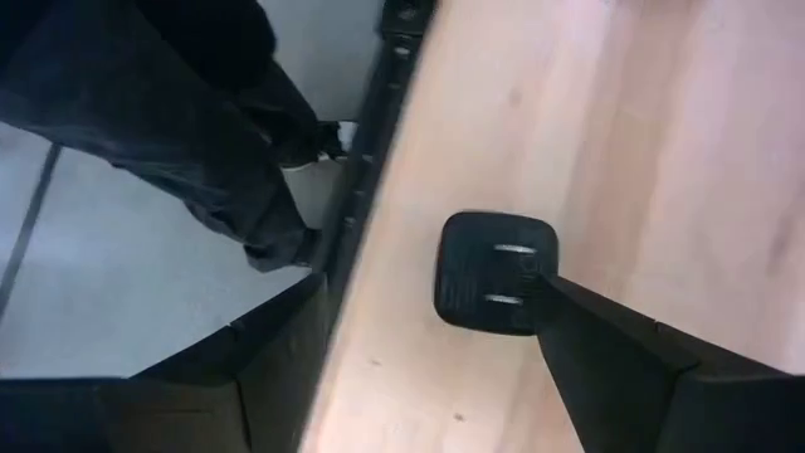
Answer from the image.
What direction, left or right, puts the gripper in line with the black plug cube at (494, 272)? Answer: Right
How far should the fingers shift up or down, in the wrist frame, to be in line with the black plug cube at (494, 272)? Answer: Up by 4 millimetres
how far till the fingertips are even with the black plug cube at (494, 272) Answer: 5 millimetres
